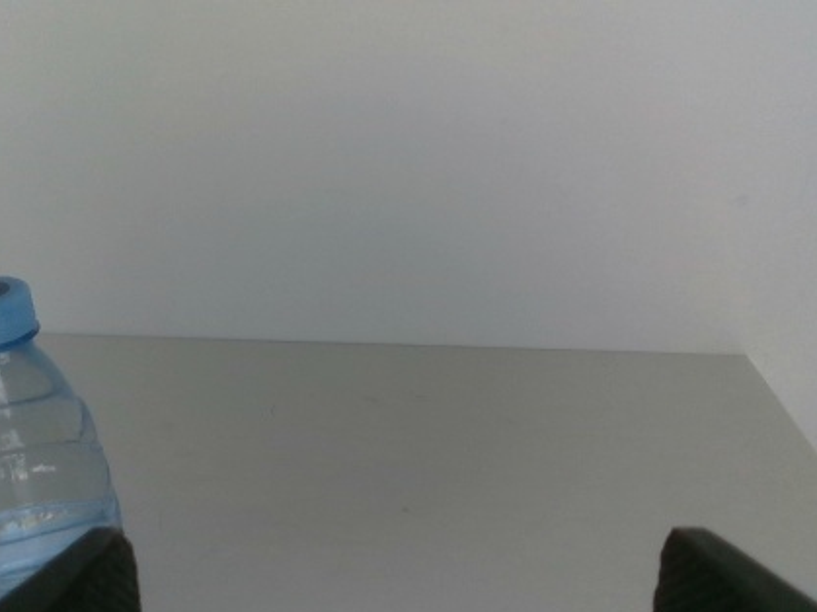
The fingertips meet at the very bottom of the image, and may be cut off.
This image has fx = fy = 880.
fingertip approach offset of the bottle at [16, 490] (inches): 6
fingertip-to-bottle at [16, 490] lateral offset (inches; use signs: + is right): -5
